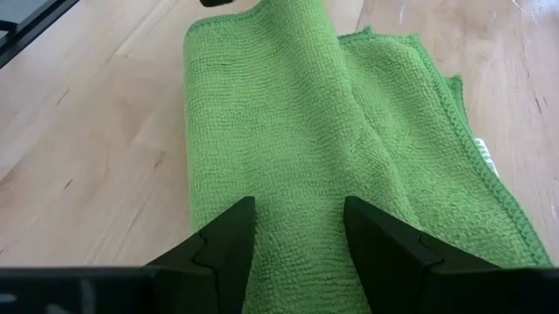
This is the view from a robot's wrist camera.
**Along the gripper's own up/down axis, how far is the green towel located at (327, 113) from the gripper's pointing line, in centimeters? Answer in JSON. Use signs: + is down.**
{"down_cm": -3}

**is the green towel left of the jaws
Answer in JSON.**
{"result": false}

